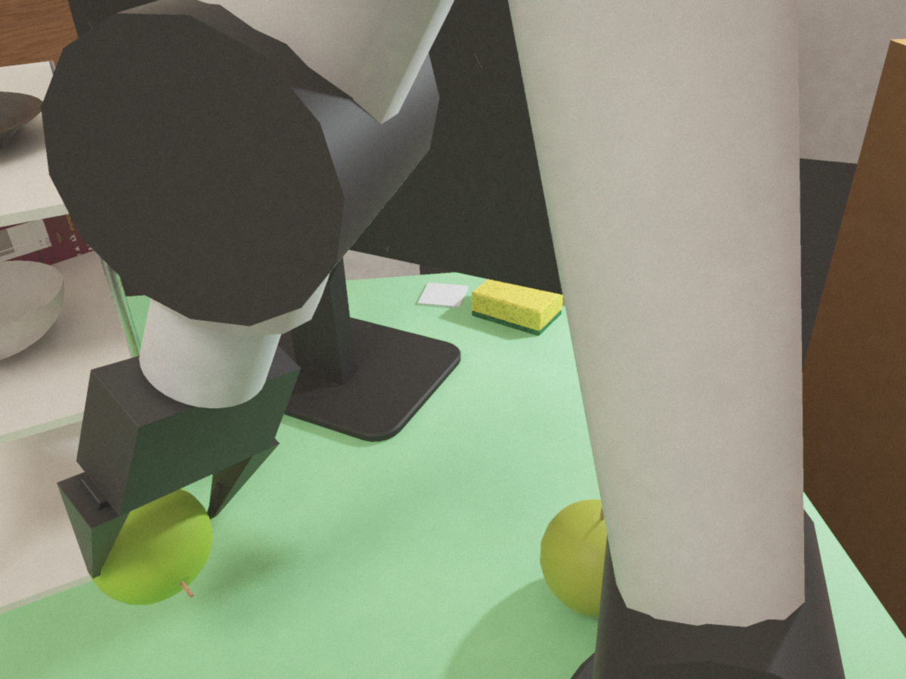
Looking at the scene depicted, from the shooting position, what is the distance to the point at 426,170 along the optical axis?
610 millimetres

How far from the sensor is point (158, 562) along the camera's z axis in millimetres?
414

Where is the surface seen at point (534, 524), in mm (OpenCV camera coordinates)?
(64, 147, 600)

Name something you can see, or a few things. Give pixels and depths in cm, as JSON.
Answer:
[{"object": "tile", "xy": [443, 295], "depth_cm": 90.9}]

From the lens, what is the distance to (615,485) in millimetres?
296

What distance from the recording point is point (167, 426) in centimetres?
33.7

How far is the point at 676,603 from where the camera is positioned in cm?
30.7

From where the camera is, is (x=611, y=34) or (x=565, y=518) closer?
(x=611, y=34)

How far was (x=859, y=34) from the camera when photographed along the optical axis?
3.53 meters

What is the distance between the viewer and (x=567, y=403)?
2.394 ft

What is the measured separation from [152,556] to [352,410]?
1.028 ft

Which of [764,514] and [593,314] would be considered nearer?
[593,314]

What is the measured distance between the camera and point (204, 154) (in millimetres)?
240

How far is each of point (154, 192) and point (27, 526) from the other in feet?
1.55

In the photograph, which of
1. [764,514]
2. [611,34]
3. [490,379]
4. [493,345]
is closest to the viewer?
[611,34]

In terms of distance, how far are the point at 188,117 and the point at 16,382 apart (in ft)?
1.26

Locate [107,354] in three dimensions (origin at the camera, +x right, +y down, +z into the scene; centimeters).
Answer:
(-25.3, 1.1, 55.6)

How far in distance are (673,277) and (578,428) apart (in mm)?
481
